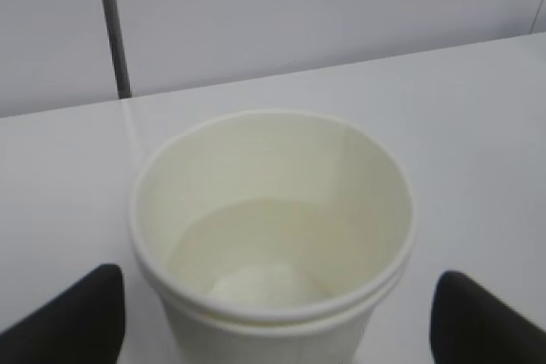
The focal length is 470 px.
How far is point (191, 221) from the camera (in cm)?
14.6
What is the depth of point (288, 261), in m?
0.200
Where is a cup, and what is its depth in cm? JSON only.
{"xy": [273, 217], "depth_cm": 16.8}
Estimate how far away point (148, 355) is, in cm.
16.8
